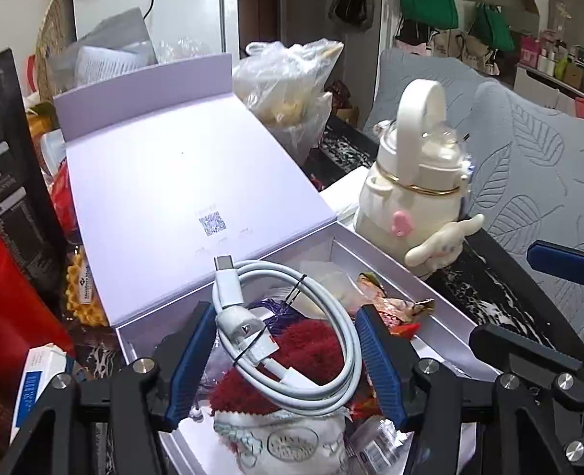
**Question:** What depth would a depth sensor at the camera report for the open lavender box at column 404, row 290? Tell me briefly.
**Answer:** 24.2 centimetres.

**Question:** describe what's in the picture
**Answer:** Black gripper fingers are around a coiled white cable above an open lavender box of small wrapped items, with a cream kettle-like container beside it and bags and other clutter behind.

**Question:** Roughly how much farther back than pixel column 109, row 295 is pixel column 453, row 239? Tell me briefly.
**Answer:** Just about 3.2 centimetres.

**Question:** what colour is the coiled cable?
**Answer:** The coiled cable is white.

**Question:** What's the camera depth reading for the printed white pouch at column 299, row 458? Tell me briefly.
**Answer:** Depth: 11.2 centimetres.

